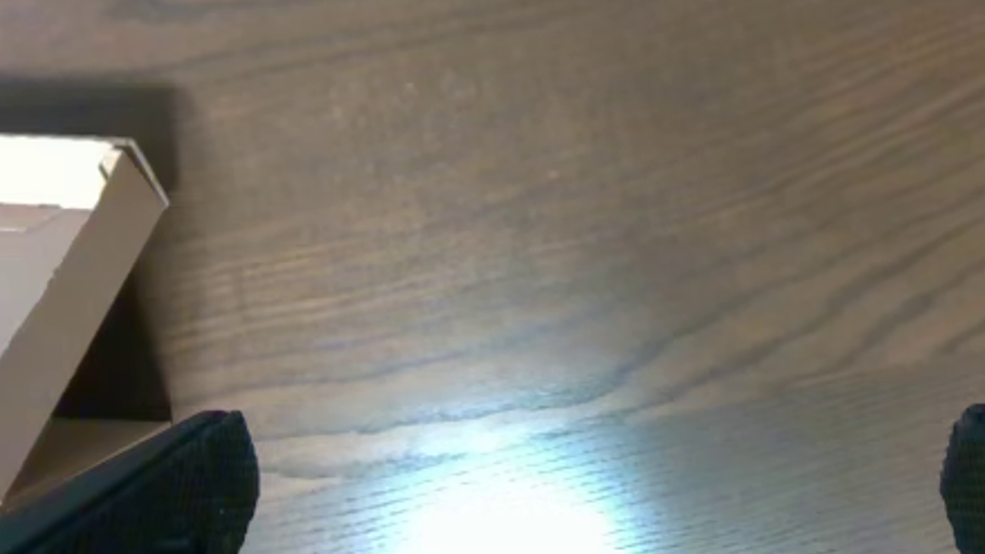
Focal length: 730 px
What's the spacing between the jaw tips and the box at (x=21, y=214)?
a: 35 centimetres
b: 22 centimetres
a
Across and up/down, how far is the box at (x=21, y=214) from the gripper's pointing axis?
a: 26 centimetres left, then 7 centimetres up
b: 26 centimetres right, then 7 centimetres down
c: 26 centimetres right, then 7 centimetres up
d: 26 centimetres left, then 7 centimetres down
d
